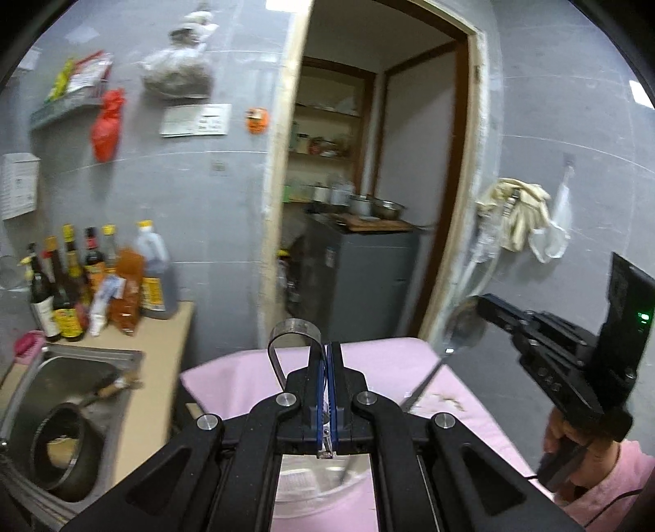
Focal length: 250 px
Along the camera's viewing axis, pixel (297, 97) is 61.1 in out.
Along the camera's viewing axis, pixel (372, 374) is 20.0 in out.
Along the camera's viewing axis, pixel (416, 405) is 17.3 in out.
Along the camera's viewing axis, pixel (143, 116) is 15.9 in out.
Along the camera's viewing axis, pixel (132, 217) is 20.1 in out.
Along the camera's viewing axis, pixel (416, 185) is 52.1 in out.
